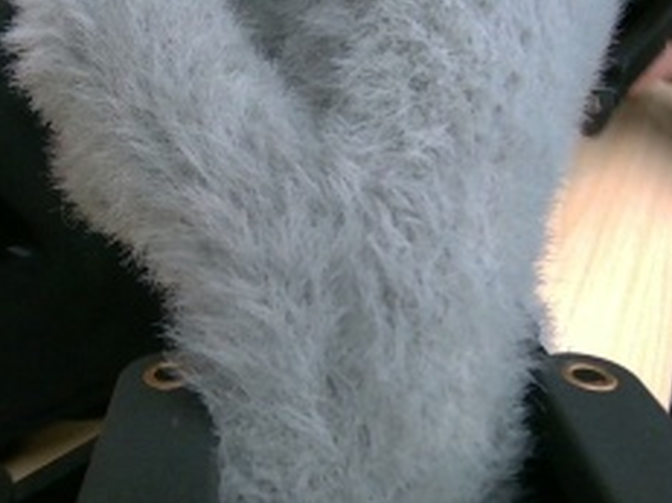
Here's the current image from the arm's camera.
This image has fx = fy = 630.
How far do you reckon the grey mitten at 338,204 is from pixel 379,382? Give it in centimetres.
1.9 centimetres.
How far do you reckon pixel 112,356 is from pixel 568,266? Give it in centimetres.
20.9 centimetres.
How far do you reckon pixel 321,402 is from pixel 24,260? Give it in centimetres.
14.6 centimetres.
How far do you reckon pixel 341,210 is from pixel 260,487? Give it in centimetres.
3.1 centimetres.
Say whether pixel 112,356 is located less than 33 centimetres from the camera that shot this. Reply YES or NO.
YES.
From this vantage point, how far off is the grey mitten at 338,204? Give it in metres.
0.067 metres.
